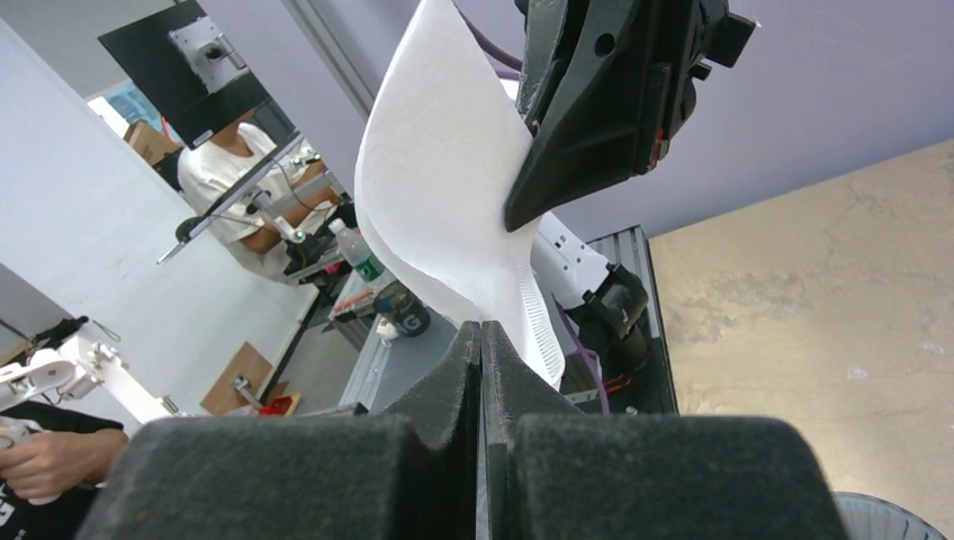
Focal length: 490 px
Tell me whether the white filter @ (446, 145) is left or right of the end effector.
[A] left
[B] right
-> [A]
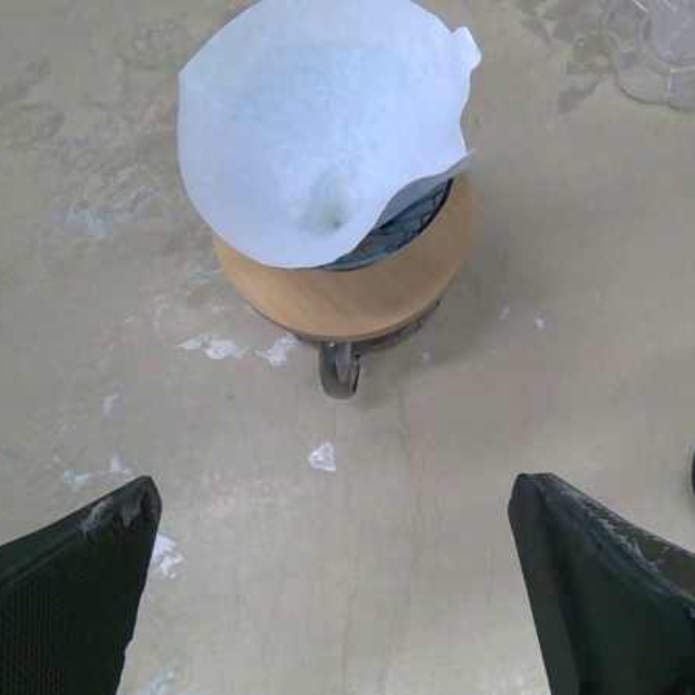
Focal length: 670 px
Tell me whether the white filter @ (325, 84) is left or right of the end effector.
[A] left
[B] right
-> [A]
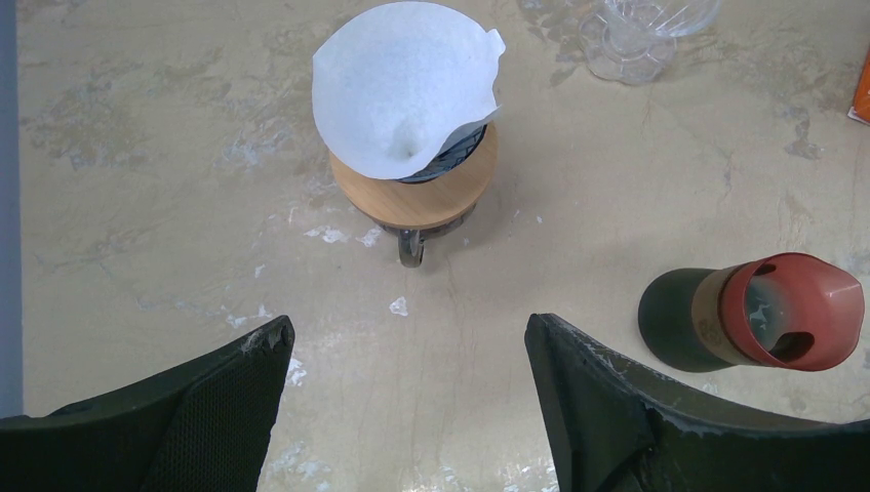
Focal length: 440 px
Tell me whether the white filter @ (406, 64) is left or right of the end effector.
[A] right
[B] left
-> [B]
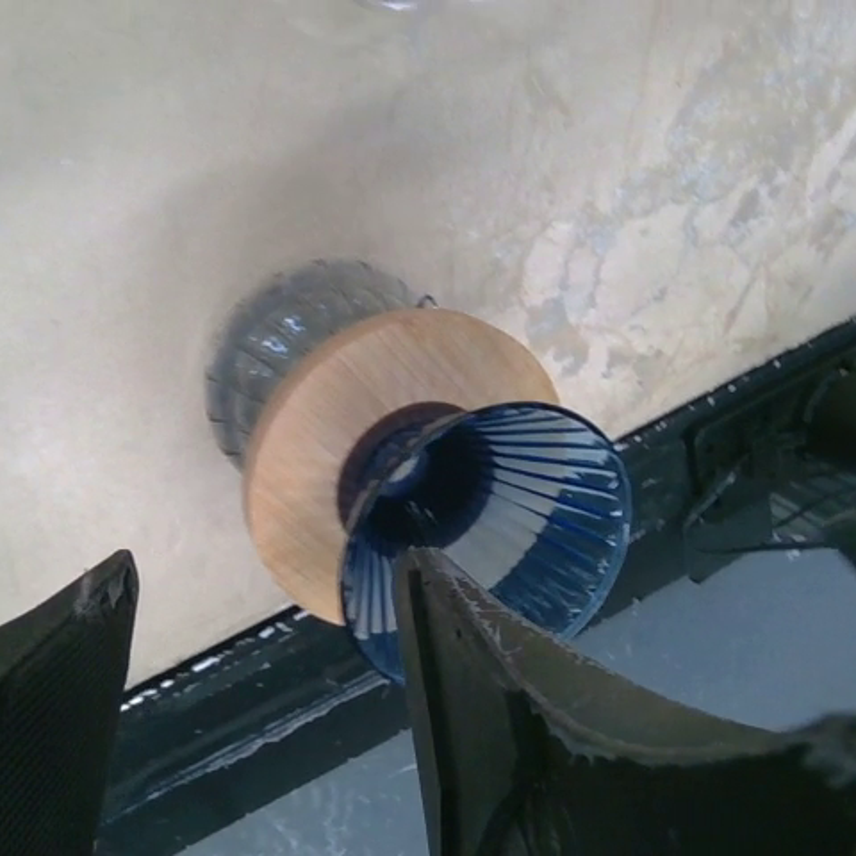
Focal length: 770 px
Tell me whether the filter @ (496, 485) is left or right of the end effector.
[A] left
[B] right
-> [B]
